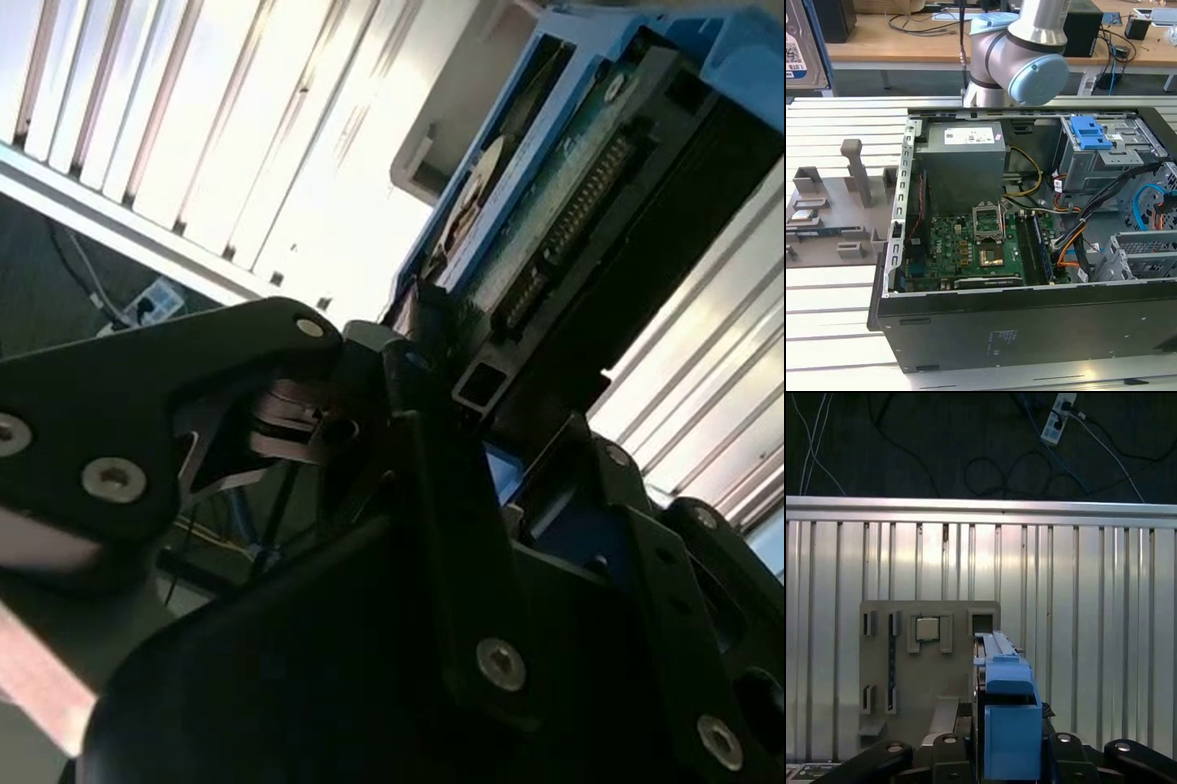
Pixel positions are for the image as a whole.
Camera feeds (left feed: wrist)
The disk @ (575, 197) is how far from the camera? 11.1 centimeters
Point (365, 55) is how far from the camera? 41.8 centimeters
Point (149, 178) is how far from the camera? 47.7 centimeters
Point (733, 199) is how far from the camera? 10.3 centimeters
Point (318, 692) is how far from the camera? 6.4 centimeters
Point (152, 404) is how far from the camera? 8.4 centimeters
